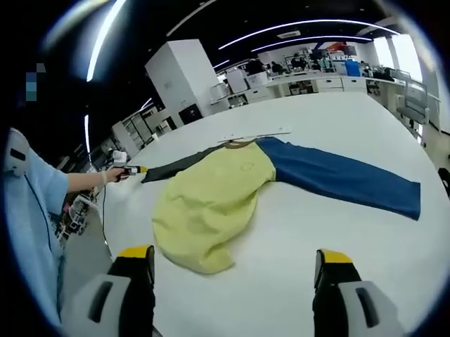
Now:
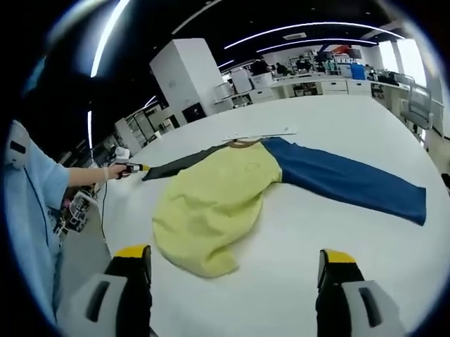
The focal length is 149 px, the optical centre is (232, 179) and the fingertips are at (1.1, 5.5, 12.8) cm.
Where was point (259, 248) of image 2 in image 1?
[255, 245]
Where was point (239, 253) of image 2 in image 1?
[235, 250]
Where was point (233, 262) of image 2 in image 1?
[229, 258]
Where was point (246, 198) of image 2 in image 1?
[241, 197]
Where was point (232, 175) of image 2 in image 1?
[228, 175]
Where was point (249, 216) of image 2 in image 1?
[245, 214]
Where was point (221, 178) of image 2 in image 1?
[217, 178]
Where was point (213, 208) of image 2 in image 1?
[210, 207]
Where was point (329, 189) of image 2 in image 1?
[322, 186]
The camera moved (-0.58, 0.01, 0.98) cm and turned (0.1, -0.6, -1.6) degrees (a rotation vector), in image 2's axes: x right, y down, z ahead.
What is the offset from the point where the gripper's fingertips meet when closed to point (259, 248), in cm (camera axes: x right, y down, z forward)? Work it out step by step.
Match in image 1: (255, 245)
Lens distortion: small
Corrected for the turn = (255, 245) rotated by (-0.1, 0.6, 1.6) degrees = (255, 246)
Disparity in x = 255 − 259 = -4 px, too small to triangulate
Estimated depth ≈ 19.5 cm
Right of the camera ≈ 3.9 cm
Down from the camera ≈ 9.9 cm
From the fingertips = (right, down, depth) − fingertips = (3.9, 9.9, 19.5) − (1.1, 5.5, 12.8) = (2.8, 4.4, 6.7) cm
Between the fingers? no
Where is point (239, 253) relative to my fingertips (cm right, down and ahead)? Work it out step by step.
Match in image 1: (235, 250)
Lens distortion: small
Corrected for the turn = (235, 250) rotated by (-0.1, 0.6, 1.6) degrees = (235, 250)
Disparity in x = 235 − 239 = -4 px, too small to triangulate
Estimated depth ≈ 19.9 cm
Right of the camera ≈ 1.0 cm
Down from the camera ≈ 10.9 cm
From the fingertips = (right, down, depth) − fingertips = (1.0, 10.9, 19.9) − (1.1, 5.5, 12.8) = (-0.1, 5.4, 7.1) cm
Between the fingers? no
